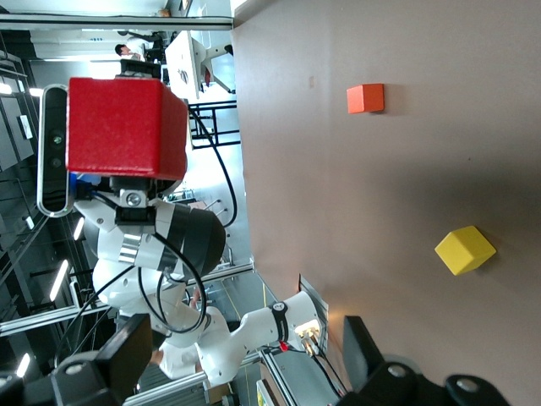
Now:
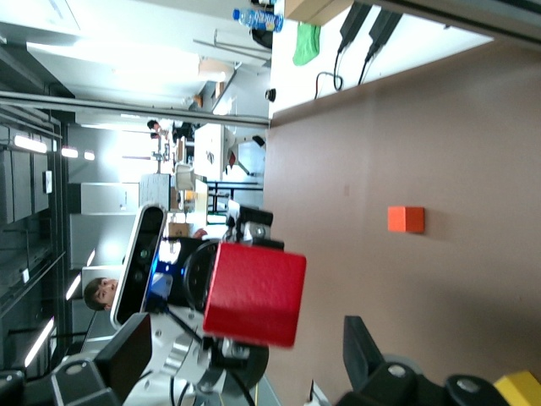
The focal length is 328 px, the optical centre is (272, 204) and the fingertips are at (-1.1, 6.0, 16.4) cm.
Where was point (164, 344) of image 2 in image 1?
[108, 231]
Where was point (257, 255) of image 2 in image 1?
[108, 85]
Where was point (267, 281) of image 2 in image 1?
[121, 110]
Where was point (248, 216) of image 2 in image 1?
[130, 67]
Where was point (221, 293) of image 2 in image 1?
[77, 129]
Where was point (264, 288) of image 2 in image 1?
[119, 117]
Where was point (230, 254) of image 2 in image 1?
[81, 87]
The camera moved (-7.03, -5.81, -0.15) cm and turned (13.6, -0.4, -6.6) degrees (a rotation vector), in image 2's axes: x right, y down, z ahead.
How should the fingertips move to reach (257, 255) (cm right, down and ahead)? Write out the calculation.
In image 1: (108, 85)
Lens distortion: small
With the camera's turn undone = (108, 85) rotated by (-13.6, 0.4, 6.6) degrees = (130, 151)
Shift in x = 130 - 257 = -127 px
Pixels from centre = 130 - 272 = -142 px
Depth = (focal length × move right - pixels from centre × move ahead) / shift = (328 × (-7.03) - (-142) × (-0.15)) / (-127) = (-2305.84 - 21.3) / (-127) = -2327.14 / (-127) = 18.3 cm
Right of the camera = (x - centre x) × depth / focal length = (257 - 272) × 18.3 / 328 = -0.8 cm
Down from the camera = (y - centre y) × depth / focal length = (255 - 204) × 18.3 / 328 = 2.8 cm
Offset = (right, down, depth) - fingertips = (-0.8, 2.8, 18.3) - (-1.1, 6.0, 16.4) = (0.3, -3.2, 1.9) cm
Would the fingertips close on that exact spot? no
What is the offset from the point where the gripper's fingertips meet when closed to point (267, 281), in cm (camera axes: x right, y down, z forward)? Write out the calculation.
In image 1: (121, 110)
Lens distortion: small
With the camera's turn undone = (121, 110) rotated by (-13.6, 0.4, 6.6) degrees = (137, 175)
Shift in x = 137 - 267 = -130 px
Pixels from centre = 137 - 272 = -135 px
Depth = (focal length × move right - pixels from centre × move ahead) / shift = (328 × (-7.03) - (-135) × (-0.15)) / (-130) = (-2305.84 - 20.25) / (-130) = -2326.09 / (-130) = 17.9 cm
Right of the camera = (x - centre x) × depth / focal length = (267 - 272) × 17.9 / 328 = -0.3 cm
Down from the camera = (y - centre y) × depth / focal length = (281 - 204) × 17.9 / 328 = 4.2 cm
Offset = (right, down, depth) - fingertips = (-0.3, 4.2, 17.9) - (-1.1, 6.0, 16.4) = (0.8, -1.8, 1.5) cm
Would the fingertips close on that exact spot? no
